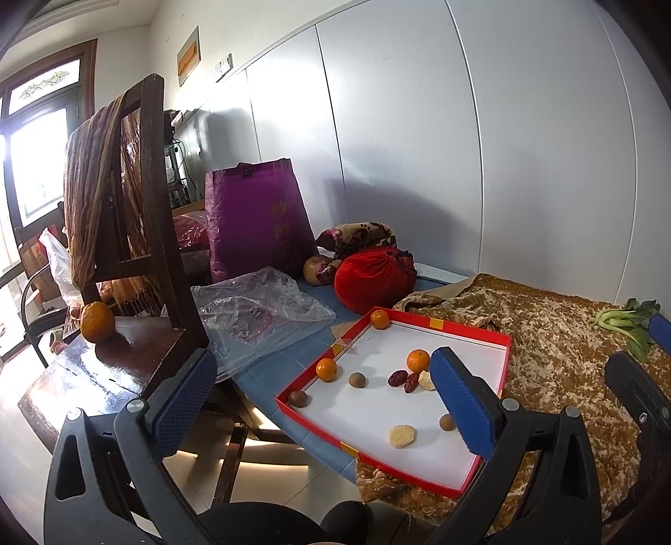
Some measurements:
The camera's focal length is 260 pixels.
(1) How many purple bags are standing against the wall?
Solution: Just one
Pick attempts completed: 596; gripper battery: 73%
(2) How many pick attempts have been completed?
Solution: 596 pick attempts
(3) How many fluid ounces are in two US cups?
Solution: Two US cups hold 16 fluid ounces.
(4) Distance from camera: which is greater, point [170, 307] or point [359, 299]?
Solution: Point [359, 299].
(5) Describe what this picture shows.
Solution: A gripper's view of a room with a red-edged white tray holding small fruits, nuts and other snacks, next to a dark wooden chair with an orange on its seat, some bags and a patterned brown cloth.
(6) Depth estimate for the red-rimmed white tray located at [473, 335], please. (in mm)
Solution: 368 mm.
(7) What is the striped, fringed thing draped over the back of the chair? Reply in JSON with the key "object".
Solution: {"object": "scarf or shawl"}
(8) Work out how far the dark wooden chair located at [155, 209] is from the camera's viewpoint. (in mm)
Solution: 358 mm.
